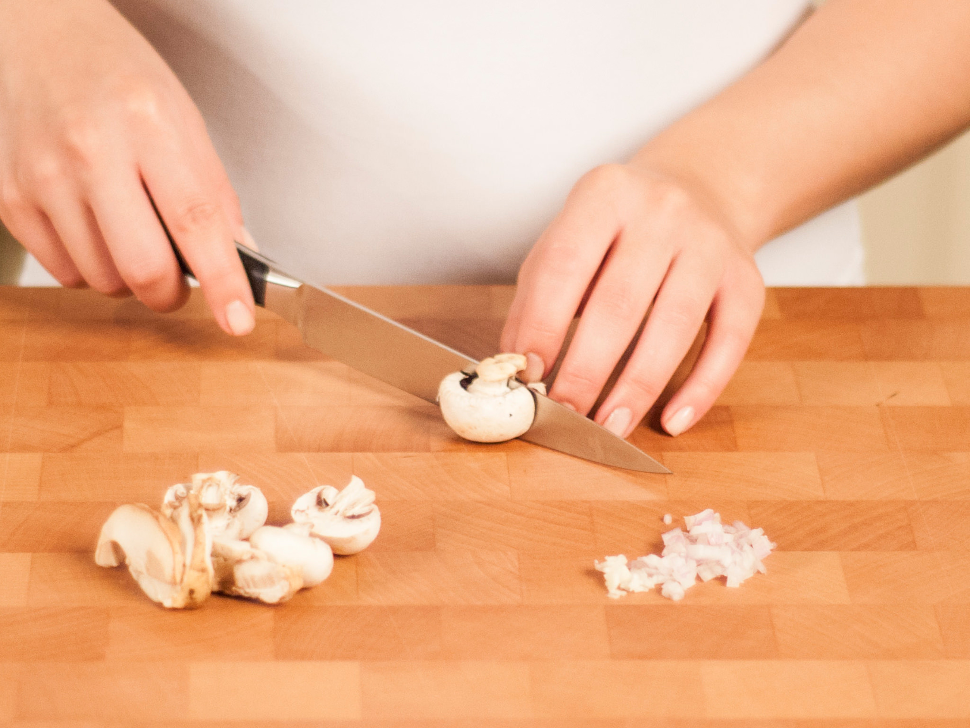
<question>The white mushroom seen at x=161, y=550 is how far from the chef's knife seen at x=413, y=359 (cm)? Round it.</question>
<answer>14 cm or so.</answer>
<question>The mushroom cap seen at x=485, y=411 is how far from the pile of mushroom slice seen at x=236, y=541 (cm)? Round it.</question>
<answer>11 cm or so.</answer>
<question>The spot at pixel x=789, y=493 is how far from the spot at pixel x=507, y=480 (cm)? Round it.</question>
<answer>11 cm or so.</answer>
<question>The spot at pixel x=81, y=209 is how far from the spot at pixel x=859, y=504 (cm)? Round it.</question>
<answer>33 cm or so.</answer>
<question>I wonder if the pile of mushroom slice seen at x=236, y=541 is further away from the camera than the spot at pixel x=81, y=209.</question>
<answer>Nope.</answer>
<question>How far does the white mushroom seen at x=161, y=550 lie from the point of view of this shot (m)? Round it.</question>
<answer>The camera is 0.49 m from the white mushroom seen at x=161, y=550.</answer>
